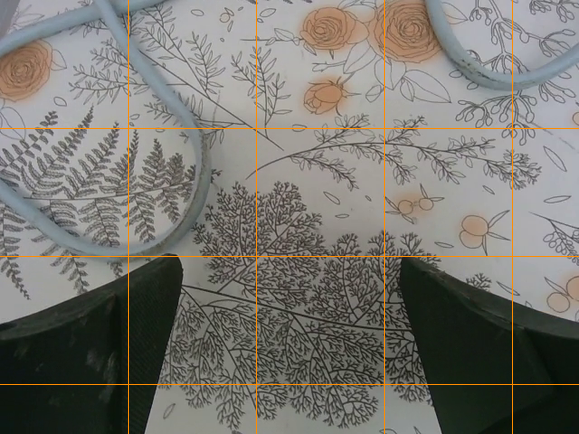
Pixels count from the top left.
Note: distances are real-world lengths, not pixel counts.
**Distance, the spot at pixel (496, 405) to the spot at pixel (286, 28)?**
0.186 meters

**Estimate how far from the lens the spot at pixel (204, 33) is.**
0.193 meters

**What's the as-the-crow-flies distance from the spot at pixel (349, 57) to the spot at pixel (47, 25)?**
0.175 meters

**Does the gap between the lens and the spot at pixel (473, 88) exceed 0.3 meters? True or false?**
false

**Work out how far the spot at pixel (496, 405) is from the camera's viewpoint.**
0.078 meters

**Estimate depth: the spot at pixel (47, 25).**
0.203 meters

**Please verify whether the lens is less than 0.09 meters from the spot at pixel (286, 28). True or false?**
false

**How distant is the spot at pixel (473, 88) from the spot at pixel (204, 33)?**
0.143 meters

